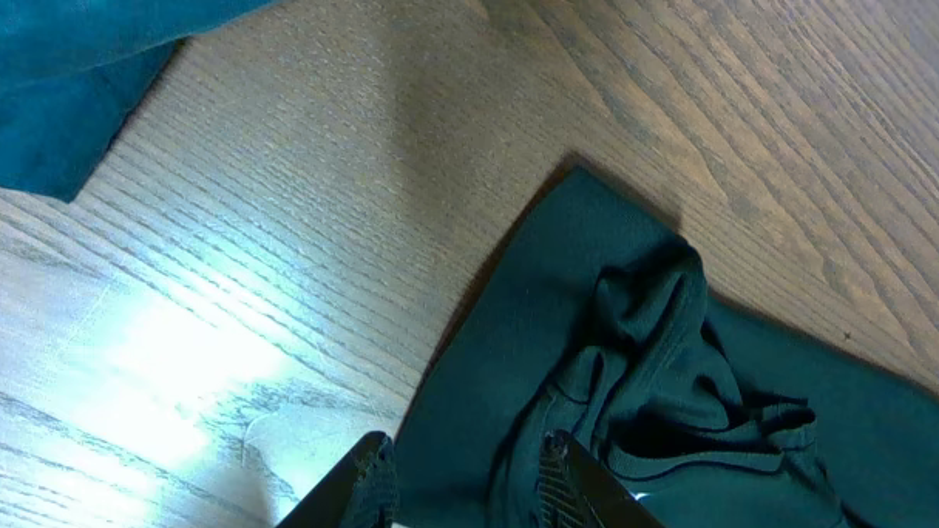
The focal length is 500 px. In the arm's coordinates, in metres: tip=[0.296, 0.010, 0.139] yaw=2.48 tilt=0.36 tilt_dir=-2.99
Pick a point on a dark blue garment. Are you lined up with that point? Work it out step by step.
Dark blue garment: at (68, 56)
Going straight down, the gripper lands at: (386, 290)
Gap right in the picture ≈ -0.092 m
Gap up in the picture ≈ 0.084 m
Picture right, in the arm's axes = (cos(yaw), sin(yaw)) = (cos(2.48), sin(2.48)) = (-0.789, 0.614)
Picture up, in the arm's axes = (-sin(yaw), cos(yaw)) = (-0.614, -0.789)
Move = gap right × picture right + gap up × picture up = -0.092 × (-0.789, 0.614) + 0.084 × (-0.614, -0.789) = (0.021, -0.123) m
Goal = tip + move = (0.296, 0.010) + (0.021, -0.123) = (0.317, -0.113) m
Length of the move = √(0.021² + (-0.123)²) = 0.125 m
Lined up (within 0.02 m)? 0.125 ≥ 0.02, so no
